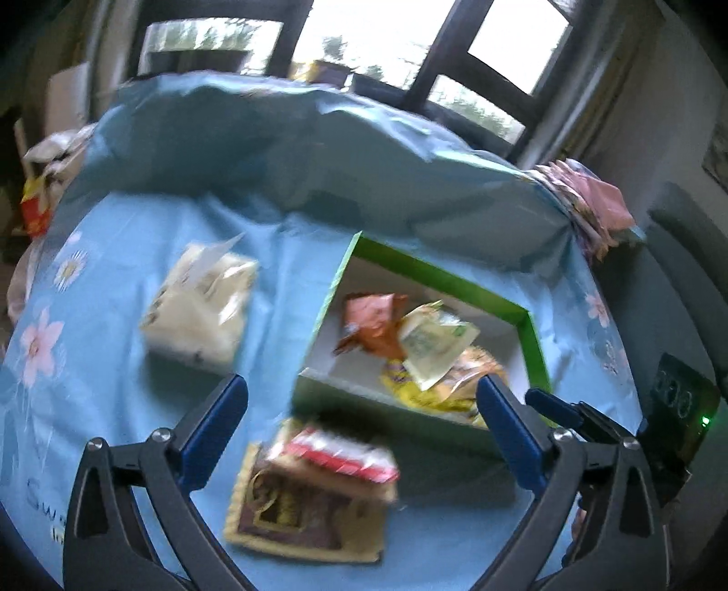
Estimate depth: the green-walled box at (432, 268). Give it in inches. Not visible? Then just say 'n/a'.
13.4
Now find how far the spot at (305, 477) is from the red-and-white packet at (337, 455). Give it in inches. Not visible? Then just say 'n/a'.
1.4
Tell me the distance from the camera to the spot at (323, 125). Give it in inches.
16.2
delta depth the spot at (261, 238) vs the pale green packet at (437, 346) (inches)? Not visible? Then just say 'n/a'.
2.5
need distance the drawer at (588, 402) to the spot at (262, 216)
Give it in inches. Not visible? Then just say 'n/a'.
n/a
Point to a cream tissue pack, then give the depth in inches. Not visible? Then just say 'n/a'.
(200, 309), 7.8 inches
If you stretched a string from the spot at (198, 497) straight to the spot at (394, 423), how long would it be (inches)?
6.8
